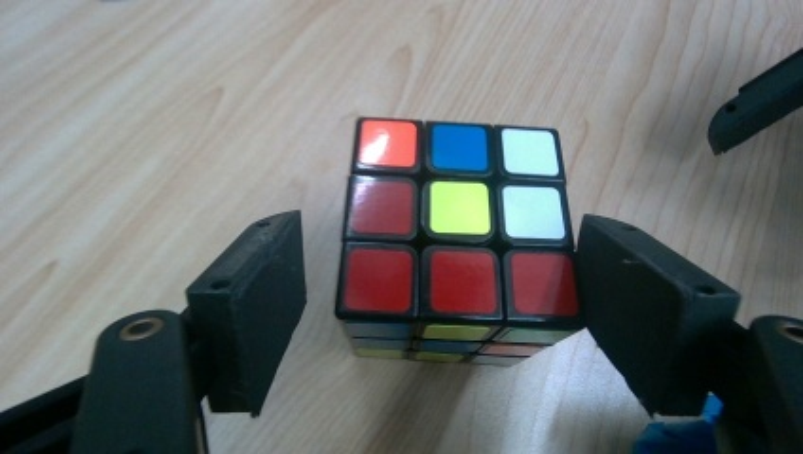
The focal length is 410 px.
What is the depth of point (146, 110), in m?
0.184
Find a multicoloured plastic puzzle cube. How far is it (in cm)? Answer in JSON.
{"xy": [459, 288], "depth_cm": 9.1}
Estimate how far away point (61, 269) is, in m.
0.150
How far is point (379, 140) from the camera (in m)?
0.108
